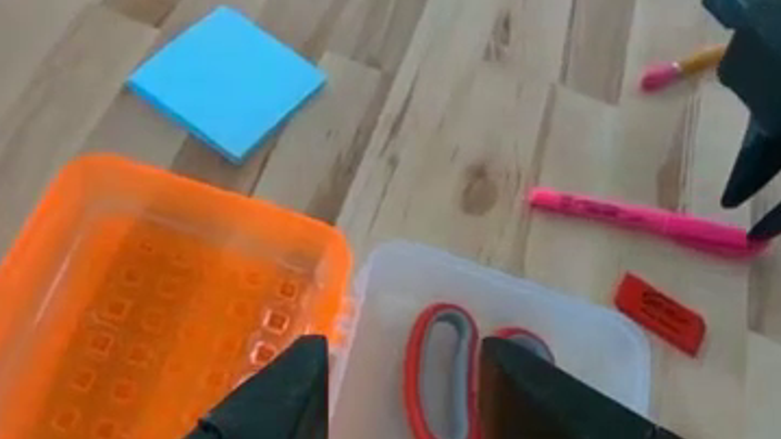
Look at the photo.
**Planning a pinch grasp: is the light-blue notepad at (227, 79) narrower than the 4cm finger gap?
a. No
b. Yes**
a.

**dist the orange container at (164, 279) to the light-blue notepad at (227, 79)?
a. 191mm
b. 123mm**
b.

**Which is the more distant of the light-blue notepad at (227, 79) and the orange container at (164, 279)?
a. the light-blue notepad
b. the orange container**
a.

